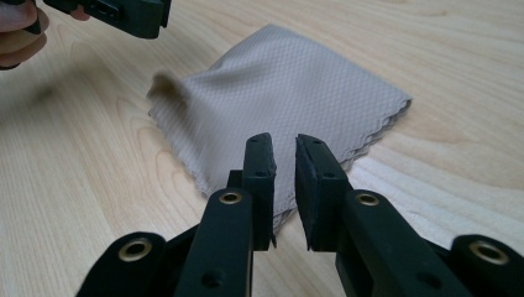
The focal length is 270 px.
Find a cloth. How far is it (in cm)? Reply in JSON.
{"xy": [281, 88], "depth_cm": 18.0}
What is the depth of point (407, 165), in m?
0.140
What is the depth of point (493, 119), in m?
0.146
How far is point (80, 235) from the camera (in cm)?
15.2
